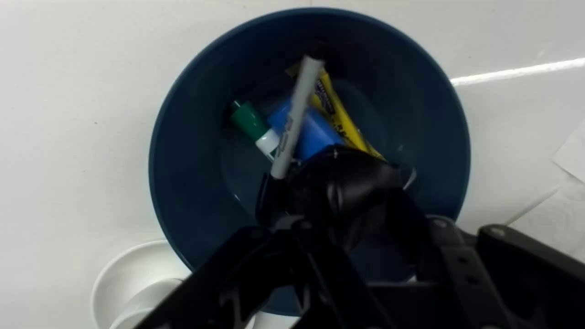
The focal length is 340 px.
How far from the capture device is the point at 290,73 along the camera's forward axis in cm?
21.7

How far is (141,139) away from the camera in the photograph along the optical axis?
234 millimetres

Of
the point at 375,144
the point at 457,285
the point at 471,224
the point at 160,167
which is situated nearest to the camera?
the point at 457,285

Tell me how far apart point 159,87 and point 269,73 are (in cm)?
7.7

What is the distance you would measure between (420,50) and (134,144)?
192 mm

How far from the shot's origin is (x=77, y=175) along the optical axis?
9.33 inches

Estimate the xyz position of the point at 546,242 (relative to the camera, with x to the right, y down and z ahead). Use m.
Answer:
(0.211, 0.064, 0.281)

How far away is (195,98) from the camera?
0.182 meters

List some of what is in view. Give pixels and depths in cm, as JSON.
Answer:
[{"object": "grey marker", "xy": [295, 119], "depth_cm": 20.1}]

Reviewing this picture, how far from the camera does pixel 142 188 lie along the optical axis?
0.243 metres

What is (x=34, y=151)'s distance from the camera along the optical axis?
0.230 metres

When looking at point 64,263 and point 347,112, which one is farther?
point 64,263

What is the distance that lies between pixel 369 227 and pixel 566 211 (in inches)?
8.40

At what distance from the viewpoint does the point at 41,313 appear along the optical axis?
265mm

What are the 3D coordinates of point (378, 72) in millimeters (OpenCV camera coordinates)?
(49, -55, 197)

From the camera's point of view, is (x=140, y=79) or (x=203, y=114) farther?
(x=140, y=79)

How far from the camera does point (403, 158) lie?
0.231m

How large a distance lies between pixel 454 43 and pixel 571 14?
8.4 cm
